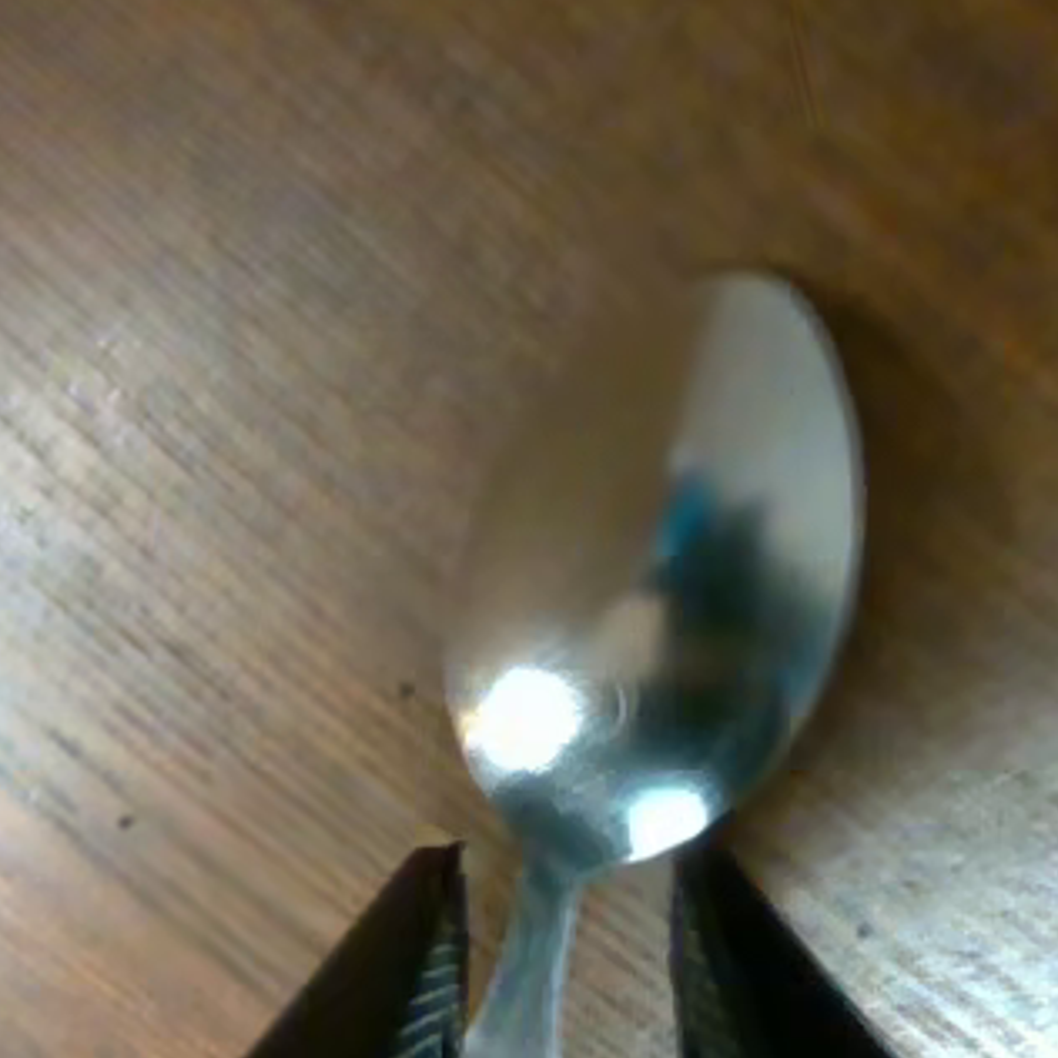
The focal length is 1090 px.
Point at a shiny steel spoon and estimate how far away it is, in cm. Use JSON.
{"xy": [661, 564], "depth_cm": 7.8}
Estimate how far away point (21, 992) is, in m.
0.135
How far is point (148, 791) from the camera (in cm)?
11.4
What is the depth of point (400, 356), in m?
0.086
